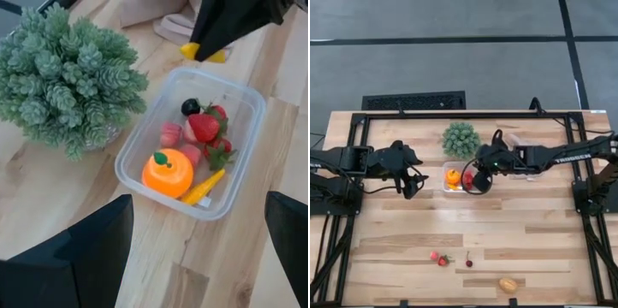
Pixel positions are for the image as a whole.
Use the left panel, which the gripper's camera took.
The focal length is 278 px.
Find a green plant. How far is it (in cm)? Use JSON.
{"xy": [61, 76], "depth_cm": 23.9}
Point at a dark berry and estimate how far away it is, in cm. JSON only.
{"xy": [191, 108], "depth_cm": 35.4}
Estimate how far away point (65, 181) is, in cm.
32.1
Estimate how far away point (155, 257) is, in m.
0.287
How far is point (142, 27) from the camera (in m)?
0.454
